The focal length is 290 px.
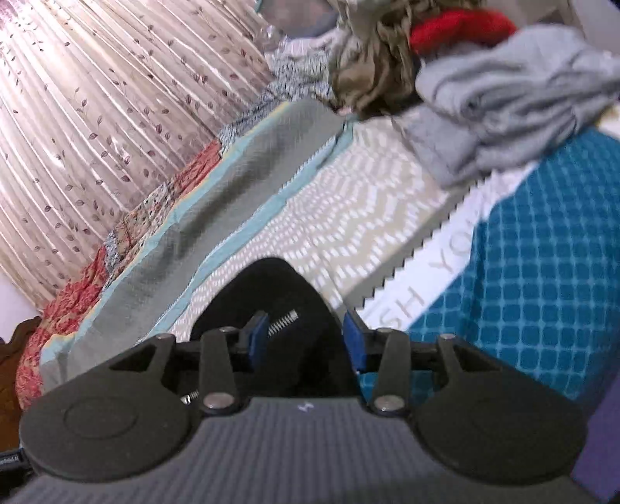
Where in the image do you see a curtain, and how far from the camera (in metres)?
(97,116), 1.008 metres

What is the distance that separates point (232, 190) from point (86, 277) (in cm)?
93.9

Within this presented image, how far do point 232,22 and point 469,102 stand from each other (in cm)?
137.6

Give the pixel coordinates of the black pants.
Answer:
(271, 295)

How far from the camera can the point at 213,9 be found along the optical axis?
38.60 inches

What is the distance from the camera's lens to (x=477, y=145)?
0.563 feet

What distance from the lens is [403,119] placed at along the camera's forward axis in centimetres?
33.1

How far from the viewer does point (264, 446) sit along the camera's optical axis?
0.140 ft

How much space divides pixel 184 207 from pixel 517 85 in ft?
2.299

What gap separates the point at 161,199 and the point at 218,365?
110.5 centimetres

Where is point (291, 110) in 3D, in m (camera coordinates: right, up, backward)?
(-0.036, 0.323, -0.632)

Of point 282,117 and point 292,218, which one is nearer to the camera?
point 292,218

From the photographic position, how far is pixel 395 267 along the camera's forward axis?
0.645 ft

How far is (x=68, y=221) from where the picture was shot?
110.9 cm

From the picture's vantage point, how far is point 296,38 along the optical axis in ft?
2.825

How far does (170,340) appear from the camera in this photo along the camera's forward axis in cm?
8.1

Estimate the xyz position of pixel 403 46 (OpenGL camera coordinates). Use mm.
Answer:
(115, 238, -271)

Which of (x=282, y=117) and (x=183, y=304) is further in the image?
(x=282, y=117)

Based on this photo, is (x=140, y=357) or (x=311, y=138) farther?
(x=311, y=138)
